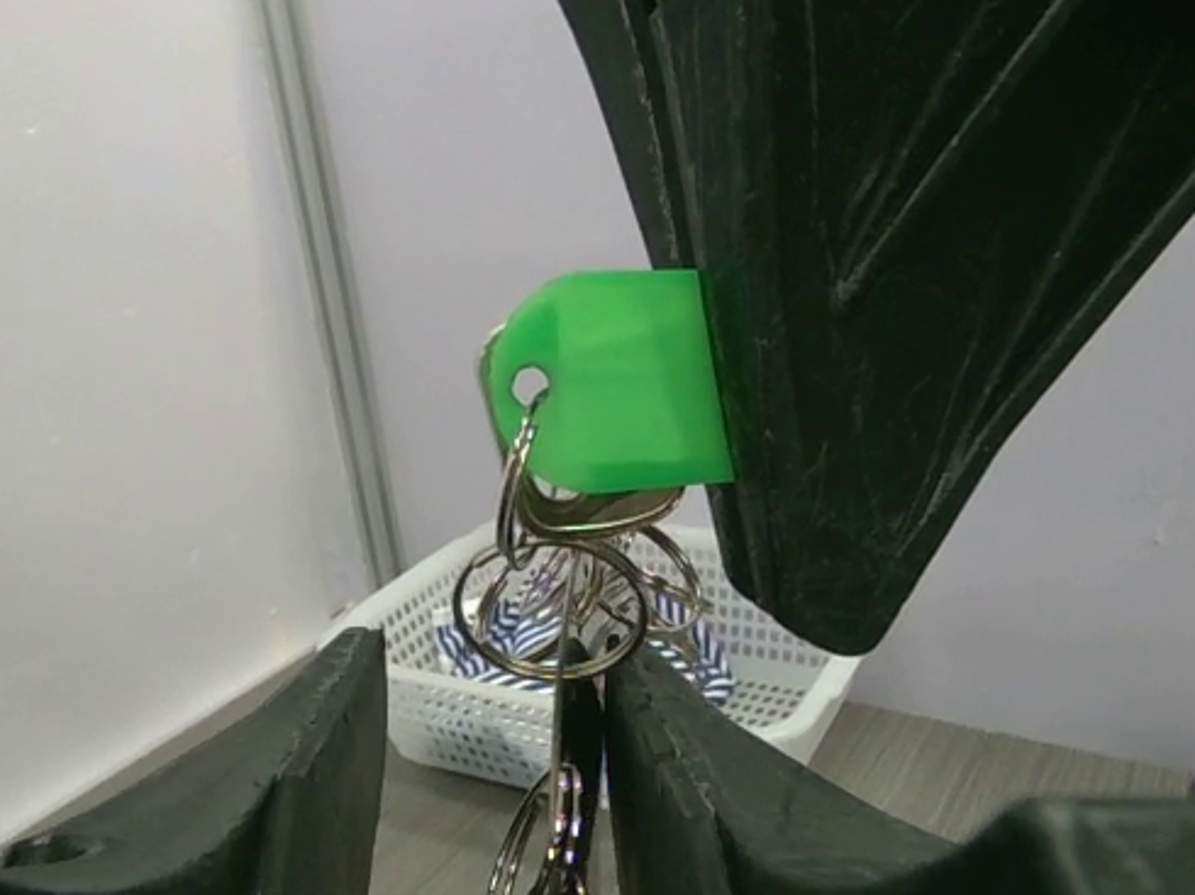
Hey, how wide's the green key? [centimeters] 2.3cm
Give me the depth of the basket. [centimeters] 68.4cm
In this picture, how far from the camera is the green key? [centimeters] 10.2cm
